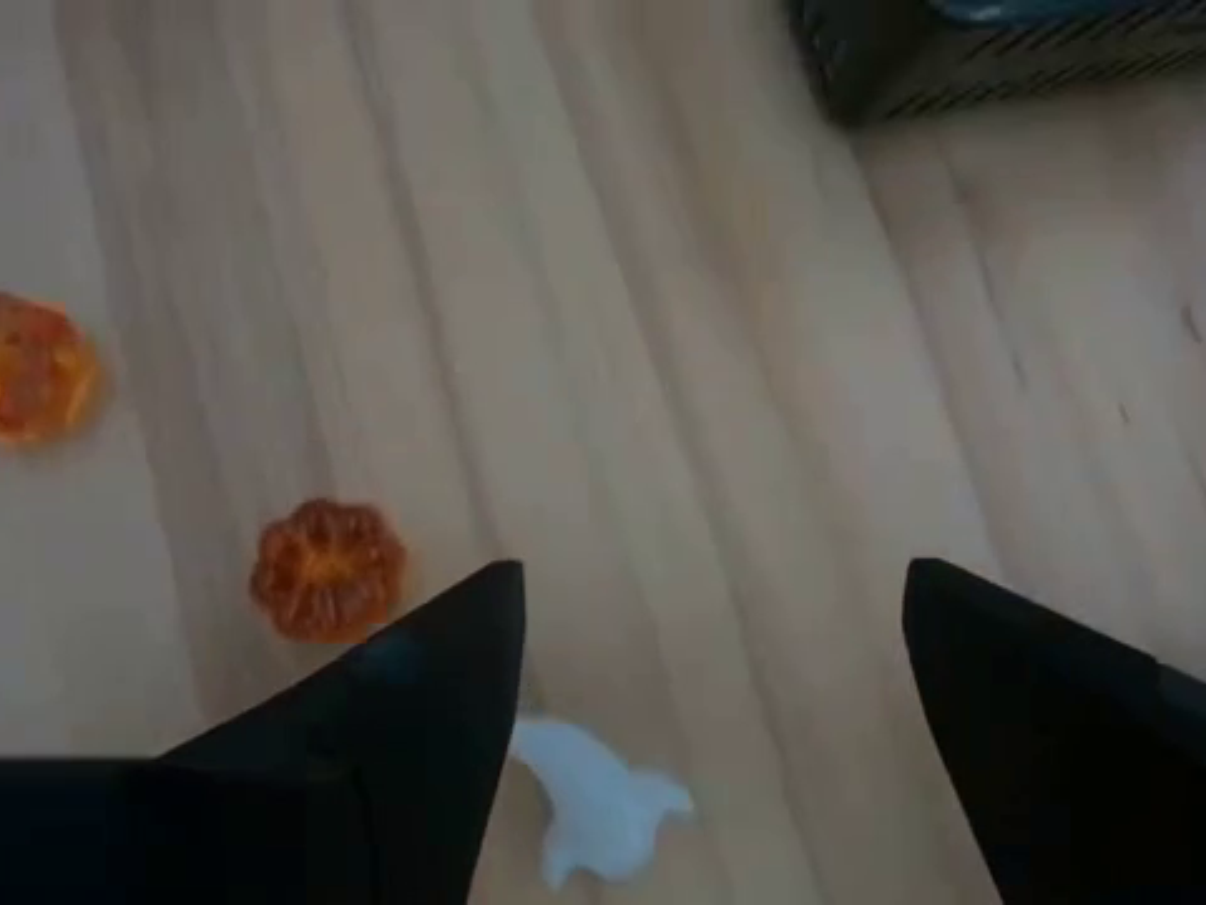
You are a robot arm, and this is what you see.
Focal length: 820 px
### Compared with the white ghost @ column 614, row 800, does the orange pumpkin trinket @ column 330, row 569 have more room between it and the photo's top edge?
No.

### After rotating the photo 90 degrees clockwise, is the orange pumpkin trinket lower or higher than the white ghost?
Higher.

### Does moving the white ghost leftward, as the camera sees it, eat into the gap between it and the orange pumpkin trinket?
Yes.

